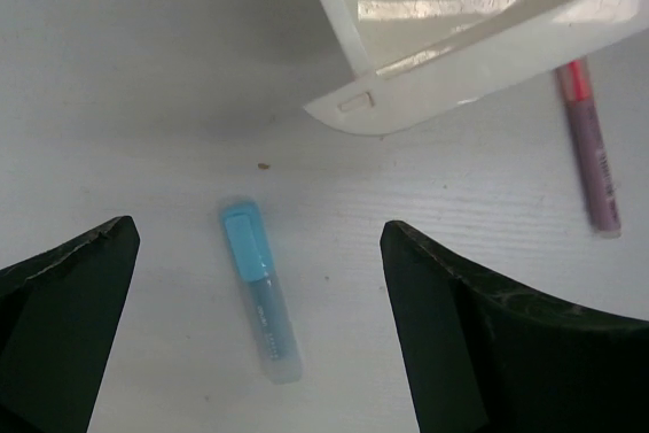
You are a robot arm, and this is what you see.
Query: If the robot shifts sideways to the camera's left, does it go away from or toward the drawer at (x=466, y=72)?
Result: away from
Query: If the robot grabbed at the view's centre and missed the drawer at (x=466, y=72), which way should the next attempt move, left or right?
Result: right
